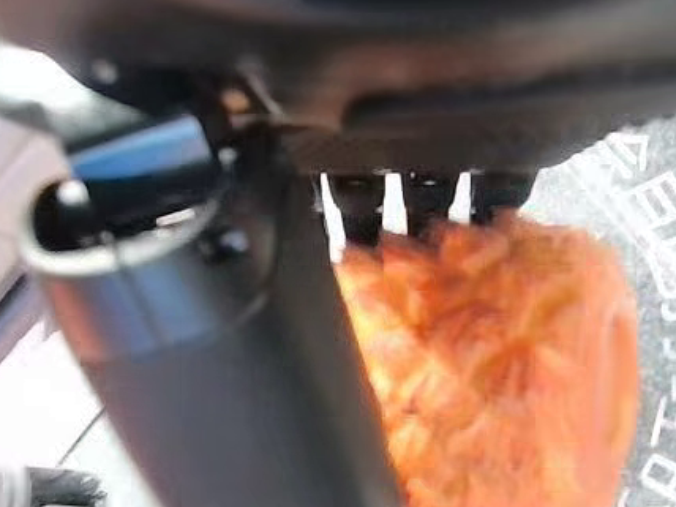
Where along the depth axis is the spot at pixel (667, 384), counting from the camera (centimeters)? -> around 13.2 cm
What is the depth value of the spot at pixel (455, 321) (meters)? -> around 0.109 m
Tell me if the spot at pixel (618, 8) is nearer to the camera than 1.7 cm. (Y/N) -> N
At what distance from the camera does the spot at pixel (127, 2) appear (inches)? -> around 1.8 in
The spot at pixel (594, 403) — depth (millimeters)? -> around 103 mm
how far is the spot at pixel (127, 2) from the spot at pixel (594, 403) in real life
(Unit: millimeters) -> around 111 mm
